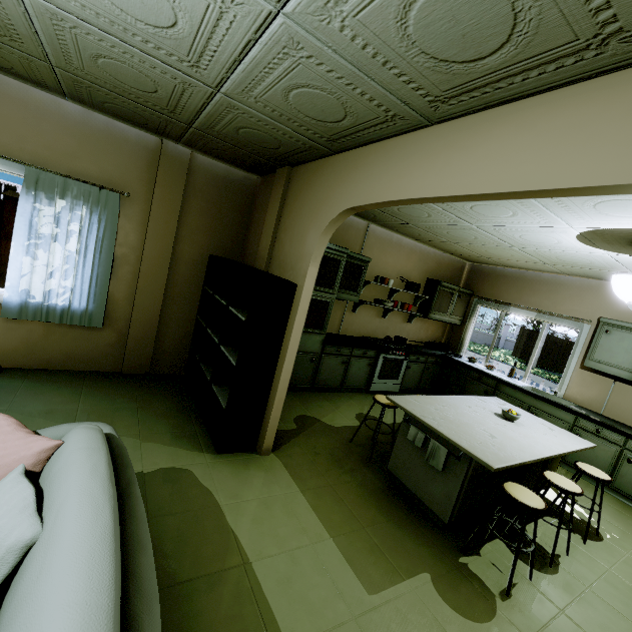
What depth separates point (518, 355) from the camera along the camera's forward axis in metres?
25.1

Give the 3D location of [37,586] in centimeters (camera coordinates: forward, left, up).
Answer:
(88, 76, -74)

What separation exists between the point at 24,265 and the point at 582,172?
4466mm

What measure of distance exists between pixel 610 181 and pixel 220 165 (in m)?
3.87

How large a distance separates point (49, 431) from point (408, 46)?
7.88ft

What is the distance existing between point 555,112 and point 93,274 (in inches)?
163

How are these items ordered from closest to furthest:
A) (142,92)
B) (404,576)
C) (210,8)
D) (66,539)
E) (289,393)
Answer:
1. (66,539)
2. (210,8)
3. (404,576)
4. (142,92)
5. (289,393)

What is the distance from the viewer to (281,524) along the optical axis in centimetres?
233

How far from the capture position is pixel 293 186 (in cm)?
328

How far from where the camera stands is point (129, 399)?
11.3ft

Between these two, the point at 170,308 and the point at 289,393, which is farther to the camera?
the point at 289,393

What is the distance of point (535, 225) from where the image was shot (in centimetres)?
317

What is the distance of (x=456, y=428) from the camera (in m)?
2.86

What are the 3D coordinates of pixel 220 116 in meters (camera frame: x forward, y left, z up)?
(2.53, 0.75, 1.57)

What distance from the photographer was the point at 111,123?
336 cm

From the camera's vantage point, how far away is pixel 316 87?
1777 mm

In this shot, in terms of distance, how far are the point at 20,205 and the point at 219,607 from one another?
12.5 ft

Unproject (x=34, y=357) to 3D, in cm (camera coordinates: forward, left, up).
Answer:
(353, 310, -45)

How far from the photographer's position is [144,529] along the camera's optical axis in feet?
3.93

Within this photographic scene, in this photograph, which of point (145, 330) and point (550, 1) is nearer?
point (550, 1)

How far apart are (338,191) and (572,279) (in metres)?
4.91

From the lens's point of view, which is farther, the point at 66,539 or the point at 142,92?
the point at 142,92

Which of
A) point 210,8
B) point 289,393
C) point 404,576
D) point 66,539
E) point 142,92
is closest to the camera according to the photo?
point 66,539
